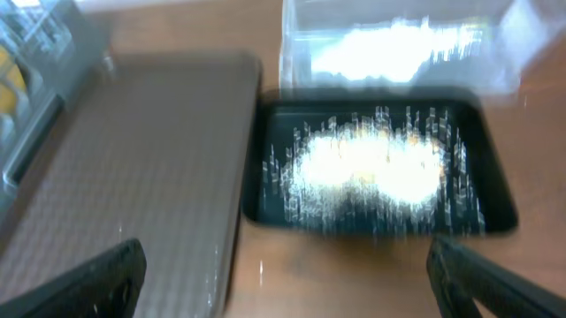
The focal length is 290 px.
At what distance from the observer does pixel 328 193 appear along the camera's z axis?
340mm

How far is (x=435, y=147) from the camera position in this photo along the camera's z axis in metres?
0.355

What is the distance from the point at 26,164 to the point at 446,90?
1.911 ft

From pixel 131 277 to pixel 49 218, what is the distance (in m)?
0.371

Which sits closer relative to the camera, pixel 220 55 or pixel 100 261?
pixel 100 261

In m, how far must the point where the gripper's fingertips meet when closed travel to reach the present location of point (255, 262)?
0.234

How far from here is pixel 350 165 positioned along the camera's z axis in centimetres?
35.3

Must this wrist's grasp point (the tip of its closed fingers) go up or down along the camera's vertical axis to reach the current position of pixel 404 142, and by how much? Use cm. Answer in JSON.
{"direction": "up", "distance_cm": 5.4}

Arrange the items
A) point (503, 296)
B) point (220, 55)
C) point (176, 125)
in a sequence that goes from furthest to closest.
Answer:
point (220, 55)
point (176, 125)
point (503, 296)

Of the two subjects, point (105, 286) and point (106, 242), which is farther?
point (106, 242)

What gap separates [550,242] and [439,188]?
11.4 centimetres

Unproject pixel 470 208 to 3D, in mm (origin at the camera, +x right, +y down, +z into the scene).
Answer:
(210, 57, 316)

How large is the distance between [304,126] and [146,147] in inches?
8.78

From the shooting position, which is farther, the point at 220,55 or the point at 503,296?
the point at 220,55

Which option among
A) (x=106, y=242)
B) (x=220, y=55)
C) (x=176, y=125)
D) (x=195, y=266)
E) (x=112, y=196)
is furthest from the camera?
(x=220, y=55)

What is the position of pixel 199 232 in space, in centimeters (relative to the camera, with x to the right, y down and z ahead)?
(-9.4, 8.8, 33.4)

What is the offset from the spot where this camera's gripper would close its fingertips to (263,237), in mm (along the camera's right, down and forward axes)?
(-18, 55, 231)

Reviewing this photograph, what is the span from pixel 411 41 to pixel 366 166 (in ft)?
0.669

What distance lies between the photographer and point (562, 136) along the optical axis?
349 mm

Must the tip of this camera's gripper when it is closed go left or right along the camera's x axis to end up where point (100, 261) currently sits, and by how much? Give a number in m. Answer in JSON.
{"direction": "left", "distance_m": 0.047}

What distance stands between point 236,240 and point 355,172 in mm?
161

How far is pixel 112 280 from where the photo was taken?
0.258 ft

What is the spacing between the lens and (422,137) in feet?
1.190

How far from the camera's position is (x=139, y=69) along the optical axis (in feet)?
1.584

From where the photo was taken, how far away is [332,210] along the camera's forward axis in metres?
0.331

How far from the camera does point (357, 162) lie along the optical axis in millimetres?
354

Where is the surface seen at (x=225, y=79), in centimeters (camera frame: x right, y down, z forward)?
(-8.7, -12.4, 45.1)
